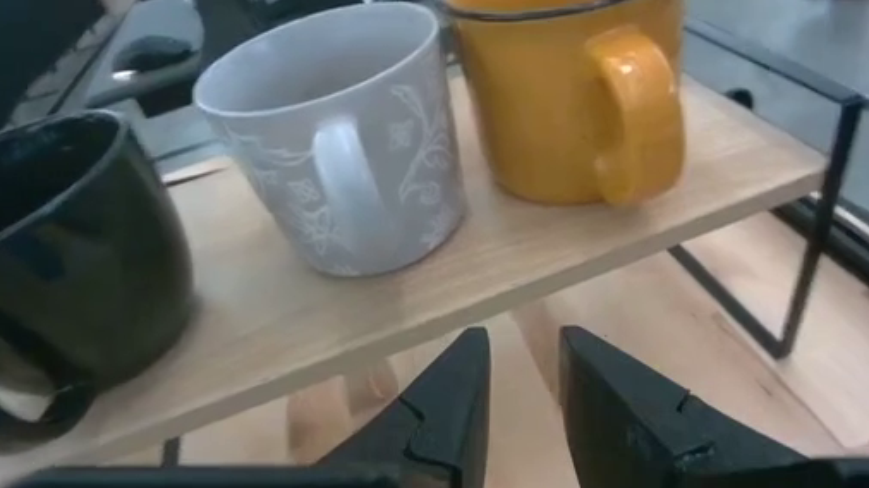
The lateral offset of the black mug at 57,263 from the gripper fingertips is 0.151 m left.
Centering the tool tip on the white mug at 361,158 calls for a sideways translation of 0.043 m left.
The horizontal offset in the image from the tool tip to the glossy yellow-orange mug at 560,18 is 0.022 m right.
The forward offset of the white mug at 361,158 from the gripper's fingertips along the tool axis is 0.077 m.
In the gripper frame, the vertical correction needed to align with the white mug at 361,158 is 0.021 m up.
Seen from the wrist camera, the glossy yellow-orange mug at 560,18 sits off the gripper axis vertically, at 0.064 m up.
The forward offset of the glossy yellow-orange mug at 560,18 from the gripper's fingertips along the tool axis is 0.117 m.
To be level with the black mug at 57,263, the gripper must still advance 0.080 m.
